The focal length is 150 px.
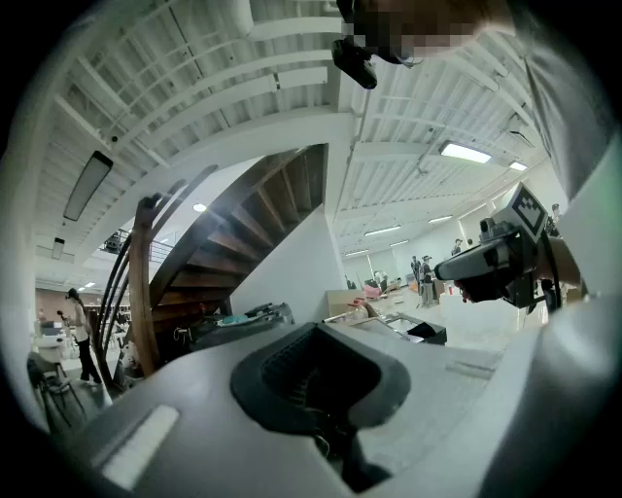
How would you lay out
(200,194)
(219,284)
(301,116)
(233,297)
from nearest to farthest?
(301,116), (200,194), (219,284), (233,297)

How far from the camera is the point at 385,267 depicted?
5093mm

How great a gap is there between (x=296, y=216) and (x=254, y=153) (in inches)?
44.74

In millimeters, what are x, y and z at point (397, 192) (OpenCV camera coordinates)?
(1679, -1155, 2539)

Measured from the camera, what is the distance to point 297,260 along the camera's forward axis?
2.194 meters

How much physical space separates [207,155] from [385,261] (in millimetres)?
5657

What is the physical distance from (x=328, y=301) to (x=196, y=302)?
5.689 ft

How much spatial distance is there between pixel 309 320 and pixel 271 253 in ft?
3.811

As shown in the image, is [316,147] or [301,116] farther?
[316,147]

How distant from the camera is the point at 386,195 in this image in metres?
2.601

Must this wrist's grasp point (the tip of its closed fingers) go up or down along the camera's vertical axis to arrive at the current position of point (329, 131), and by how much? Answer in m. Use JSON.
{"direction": "up", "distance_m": 0.990}

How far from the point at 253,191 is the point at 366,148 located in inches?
48.78

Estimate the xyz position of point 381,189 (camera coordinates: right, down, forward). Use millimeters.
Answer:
(1224, -1097, 2363)

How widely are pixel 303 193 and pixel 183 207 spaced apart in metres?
1.336

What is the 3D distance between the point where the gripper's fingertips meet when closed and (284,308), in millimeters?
1704

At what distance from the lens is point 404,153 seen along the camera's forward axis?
51.30 inches

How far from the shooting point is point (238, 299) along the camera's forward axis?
6.805 ft

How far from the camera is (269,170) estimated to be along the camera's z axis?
3.369 feet

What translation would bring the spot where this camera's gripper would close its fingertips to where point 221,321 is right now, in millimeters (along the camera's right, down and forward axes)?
(-748, 521, 883)

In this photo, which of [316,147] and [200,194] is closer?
[200,194]

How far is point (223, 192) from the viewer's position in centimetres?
100.5

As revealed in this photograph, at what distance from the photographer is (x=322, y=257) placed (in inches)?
87.56

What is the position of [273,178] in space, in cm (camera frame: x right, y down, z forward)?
(-35.5, -64.8, 121.1)

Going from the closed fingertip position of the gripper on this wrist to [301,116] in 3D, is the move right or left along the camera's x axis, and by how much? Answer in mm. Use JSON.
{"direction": "left", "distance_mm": 88}

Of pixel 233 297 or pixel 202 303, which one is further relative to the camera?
pixel 233 297

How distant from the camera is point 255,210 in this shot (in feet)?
4.492

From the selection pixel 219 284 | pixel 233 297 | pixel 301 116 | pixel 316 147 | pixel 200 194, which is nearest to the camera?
pixel 301 116
